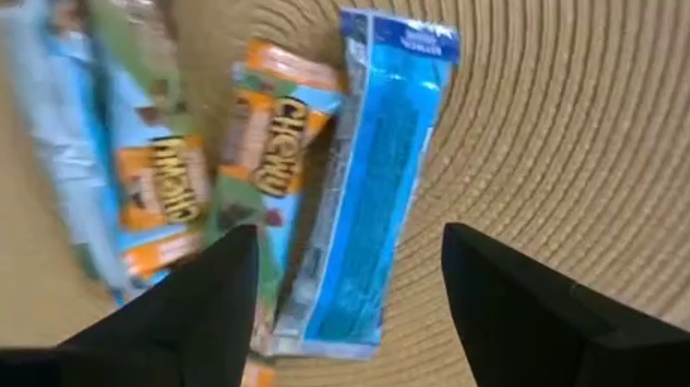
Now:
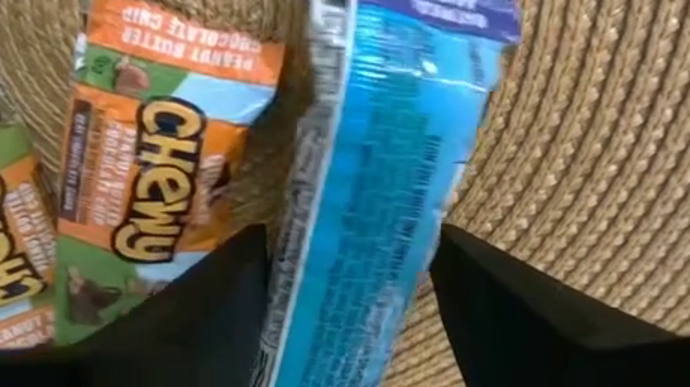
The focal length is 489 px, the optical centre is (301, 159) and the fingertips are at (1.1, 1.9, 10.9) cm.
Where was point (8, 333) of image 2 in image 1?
[172, 245]
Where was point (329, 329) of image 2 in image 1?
[359, 228]
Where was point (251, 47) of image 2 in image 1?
[329, 71]
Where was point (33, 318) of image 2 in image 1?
[187, 236]
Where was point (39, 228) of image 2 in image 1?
[202, 176]
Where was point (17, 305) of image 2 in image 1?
[181, 225]
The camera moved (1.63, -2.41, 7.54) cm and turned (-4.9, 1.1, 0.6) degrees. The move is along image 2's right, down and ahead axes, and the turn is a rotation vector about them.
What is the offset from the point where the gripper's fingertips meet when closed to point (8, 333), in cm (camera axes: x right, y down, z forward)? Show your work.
Match in image 1: (172, 245)
Lens distortion: small
Corrected for the turn = (172, 245) rotated by (4.9, -1.1, -0.6) degrees = (164, 204)
Shift in x = 164 - 8 = 156 px
Pixels from centre = 164 - 301 = -137 px
Depth = (focal length × move right - pixels from centre × move ahead) / shift = (489 × 1.63 - (-137) × 7.54) / 156 = (797.07 - (-1032.98)) / 156 = 1830.05 / 156 = 11.7 cm
Right of the camera = (x - centre x) × depth / focal length = (8 - 301) × 11.7 / 489 = -7.0 cm
Down from the camera = (y - centre y) × depth / focal length = (333 - 159) × 11.7 / 489 = 4.2 cm
Offset = (right, down, depth) - fingertips = (-7.0, 4.2, 11.7) - (1.1, 1.9, 10.9) = (-8.1, 2.3, 0.8) cm
Between the fingers? no
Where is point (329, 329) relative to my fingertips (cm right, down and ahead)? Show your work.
Match in image 1: (359, 228)
Lens distortion: small
Corrected for the turn = (359, 228) rotated by (4.9, -1.1, -0.6) degrees = (350, 185)
Shift in y = 185 - 329 = -144 px
Pixels from centre = 185 - 159 = 26 px
Depth = (focal length × move down - pixels from centre × move ahead) / shift = (489 × (-2.41) - 26 × 7.54) / (-144) = (-1178.49 - 196.04) / (-144) = -1374.53 / (-144) = 9.5 cm
Right of the camera = (x - centre x) × depth / focal length = (329 - 301) × 9.5 / 489 = 0.5 cm
Down from the camera = (y - centre y) × depth / focal length = (329 - 159) × 9.5 / 489 = 3.3 cm
Offset = (right, down, depth) - fingertips = (0.5, 3.3, 9.5) - (1.1, 1.9, 10.9) = (-0.6, 1.4, -1.4) cm
Between the fingers? yes
